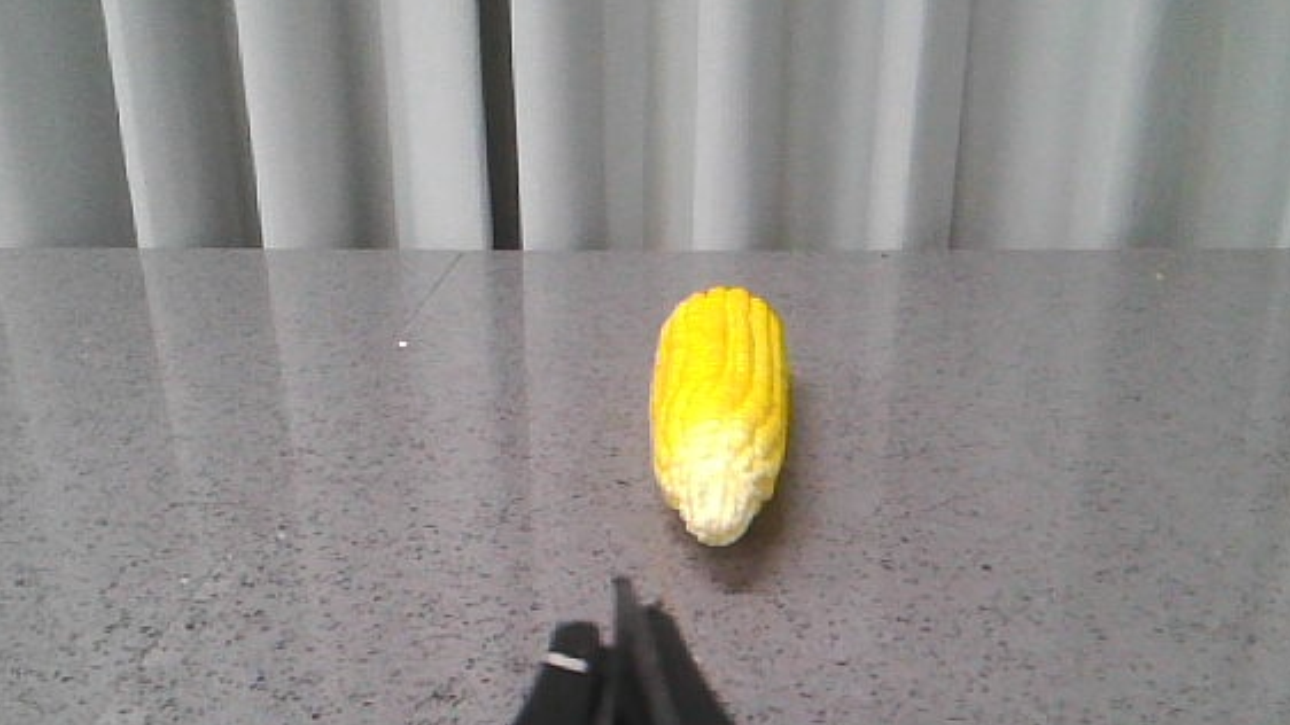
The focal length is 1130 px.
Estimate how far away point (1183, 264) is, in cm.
67.8
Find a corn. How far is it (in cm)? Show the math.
Pixel: (721, 379)
Endpoints: (653, 416), (788, 416)
Size in pixels = 788 - 653 = 135 px
True size ≈ 4.5 cm
Distance from the camera = focal length × true size / size in pixels = 1130 × 4.5 / 135 = 37.7 cm
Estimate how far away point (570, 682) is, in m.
0.10
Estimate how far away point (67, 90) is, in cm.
74.5
